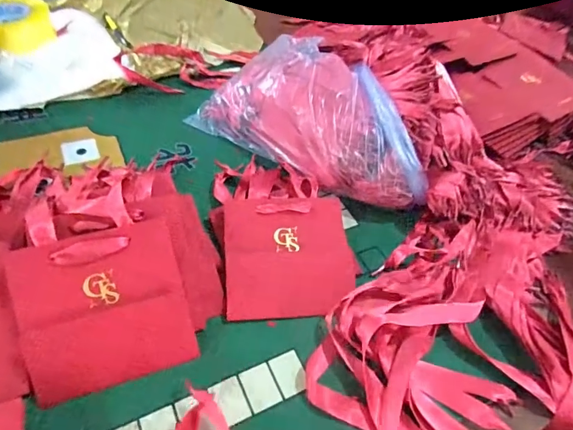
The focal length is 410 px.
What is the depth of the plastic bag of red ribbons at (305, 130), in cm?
57.2
